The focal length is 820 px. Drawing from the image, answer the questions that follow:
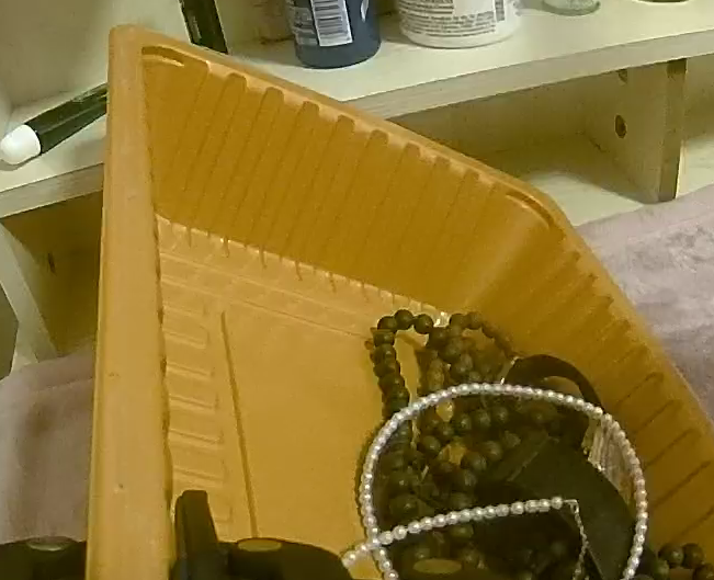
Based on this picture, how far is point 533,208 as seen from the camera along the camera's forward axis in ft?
1.174

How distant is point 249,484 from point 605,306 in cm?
16.6

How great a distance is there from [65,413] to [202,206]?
0.391 ft

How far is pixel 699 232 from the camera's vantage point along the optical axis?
0.394 meters

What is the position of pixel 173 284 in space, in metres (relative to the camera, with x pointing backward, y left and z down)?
(-0.270, 0.061, -0.002)

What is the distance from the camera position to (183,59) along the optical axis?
272 millimetres

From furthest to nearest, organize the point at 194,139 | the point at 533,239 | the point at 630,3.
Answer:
the point at 630,3 → the point at 533,239 → the point at 194,139

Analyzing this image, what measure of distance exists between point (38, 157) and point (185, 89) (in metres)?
0.097

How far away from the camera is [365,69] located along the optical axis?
361 millimetres

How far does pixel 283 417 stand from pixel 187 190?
9.7 cm

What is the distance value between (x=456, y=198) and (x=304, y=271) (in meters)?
0.074

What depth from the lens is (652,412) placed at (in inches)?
10.53

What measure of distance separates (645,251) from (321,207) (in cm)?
17.2

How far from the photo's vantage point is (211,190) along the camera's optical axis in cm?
29.9

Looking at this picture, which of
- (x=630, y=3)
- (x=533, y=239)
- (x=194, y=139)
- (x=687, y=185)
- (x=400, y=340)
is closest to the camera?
(x=194, y=139)

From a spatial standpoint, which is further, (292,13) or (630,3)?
(630,3)

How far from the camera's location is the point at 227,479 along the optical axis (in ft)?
0.699

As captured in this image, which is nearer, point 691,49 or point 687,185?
point 691,49

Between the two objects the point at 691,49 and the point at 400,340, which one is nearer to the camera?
the point at 400,340

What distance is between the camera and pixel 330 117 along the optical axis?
0.305m

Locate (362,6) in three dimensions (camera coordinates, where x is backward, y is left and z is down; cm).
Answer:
(-35.1, -0.6, -12.5)

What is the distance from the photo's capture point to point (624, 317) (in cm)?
30.1

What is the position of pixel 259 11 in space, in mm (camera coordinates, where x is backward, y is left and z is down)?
(-377, 43, -134)
